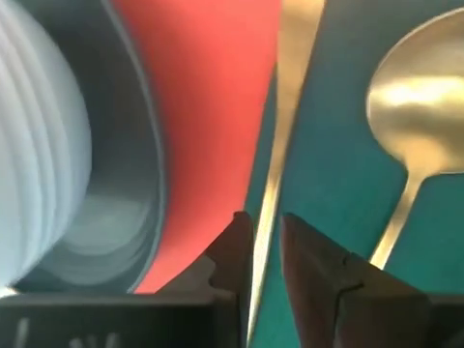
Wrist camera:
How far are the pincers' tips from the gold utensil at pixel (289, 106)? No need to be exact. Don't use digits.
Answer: Two inches
